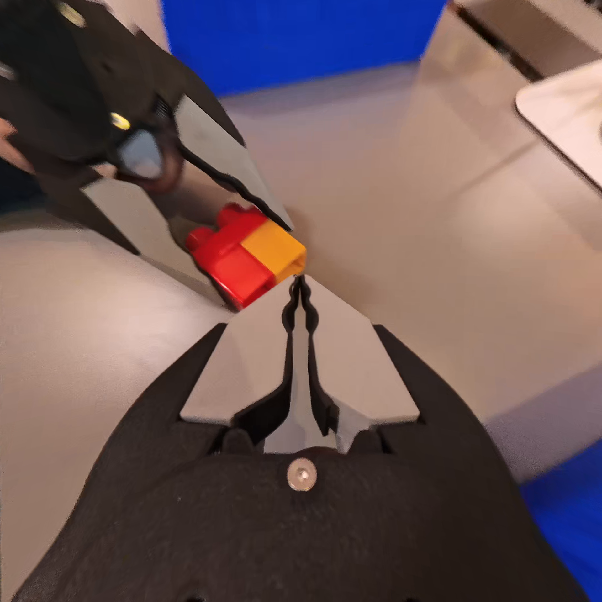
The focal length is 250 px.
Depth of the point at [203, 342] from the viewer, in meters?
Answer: 0.087 m
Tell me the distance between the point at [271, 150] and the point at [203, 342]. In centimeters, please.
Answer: 24.1 cm
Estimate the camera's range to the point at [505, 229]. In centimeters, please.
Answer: 22.7 cm
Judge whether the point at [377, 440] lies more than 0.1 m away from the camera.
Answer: no
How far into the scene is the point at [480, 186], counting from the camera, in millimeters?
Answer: 243 mm
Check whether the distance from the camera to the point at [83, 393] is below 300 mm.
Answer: yes
